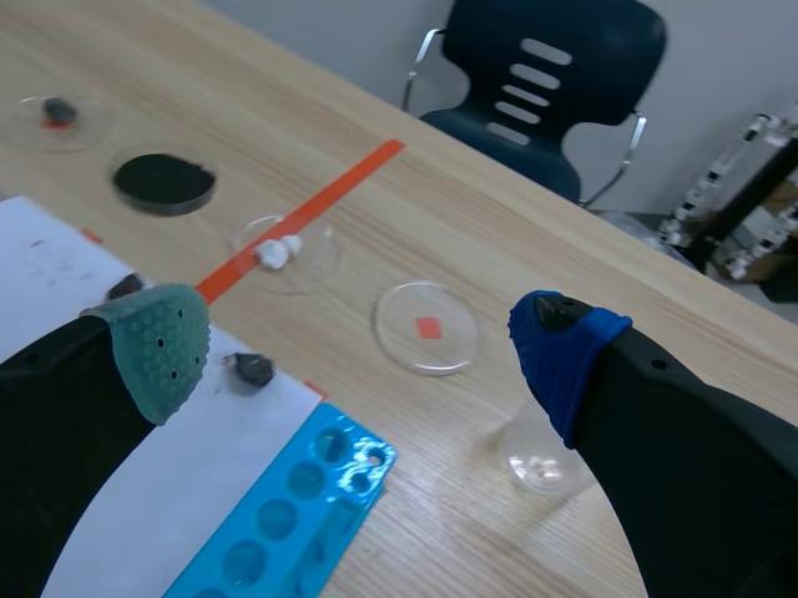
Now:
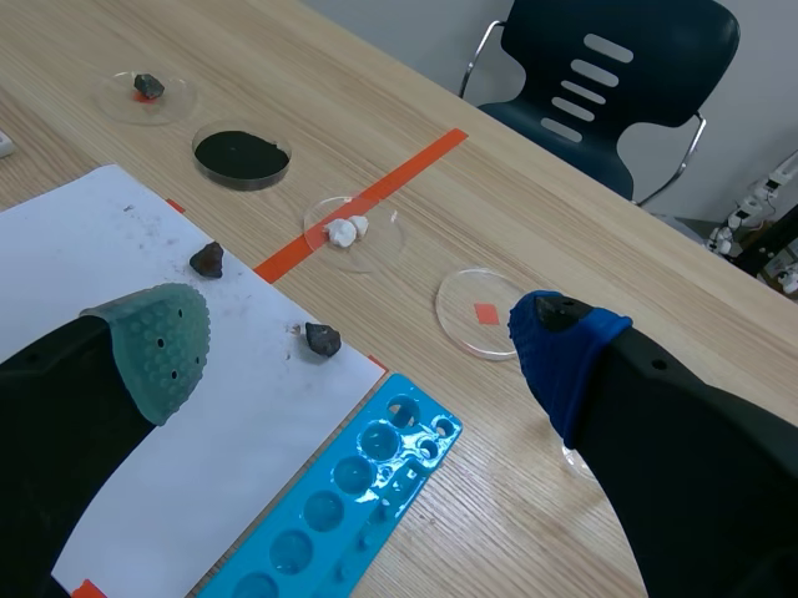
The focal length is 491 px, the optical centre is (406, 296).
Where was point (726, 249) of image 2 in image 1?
[676, 241]
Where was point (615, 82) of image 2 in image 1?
[556, 85]
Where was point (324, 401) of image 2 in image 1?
[258, 435]
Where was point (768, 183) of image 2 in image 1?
[709, 175]
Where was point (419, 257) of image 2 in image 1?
[357, 273]
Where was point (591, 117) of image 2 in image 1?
[536, 120]
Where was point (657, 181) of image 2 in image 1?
[603, 179]
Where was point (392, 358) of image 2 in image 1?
[330, 382]
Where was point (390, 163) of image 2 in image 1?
[325, 178]
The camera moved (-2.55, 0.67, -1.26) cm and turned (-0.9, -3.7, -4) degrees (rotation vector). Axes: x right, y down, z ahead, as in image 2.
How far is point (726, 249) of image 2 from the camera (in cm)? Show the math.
Same point in image 1: (676, 241)
Lens distortion: small
Without the rotation = (676, 241) rotated by (0.9, 3.7, 4) degrees = (723, 252)
Parallax in x = 723 - 726 = -3 px, too small to triangulate
Depth by eye: about 164.4 cm
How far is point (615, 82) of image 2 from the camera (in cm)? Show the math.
Same point in image 1: (556, 85)
Lens distortion: small
Without the rotation = (556, 85) rotated by (0.9, 3.7, 4) degrees = (608, 83)
Parallax in x = 608 - 615 = -7 px, too small to triangulate
Depth by eye: about 112.1 cm
